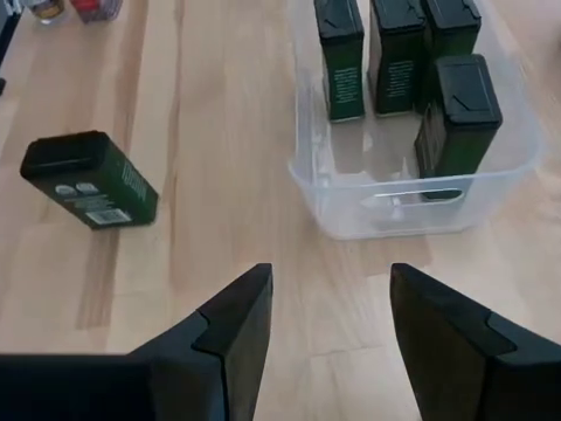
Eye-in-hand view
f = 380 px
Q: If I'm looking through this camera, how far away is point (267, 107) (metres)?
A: 0.355 metres
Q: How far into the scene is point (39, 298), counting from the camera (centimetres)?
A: 29.6 centimetres
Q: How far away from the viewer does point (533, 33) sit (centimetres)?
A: 34.3 centimetres
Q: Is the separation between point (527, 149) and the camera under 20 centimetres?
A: no
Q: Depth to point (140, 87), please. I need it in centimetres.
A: 40.3 centimetres
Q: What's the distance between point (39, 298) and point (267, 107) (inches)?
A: 9.7 inches
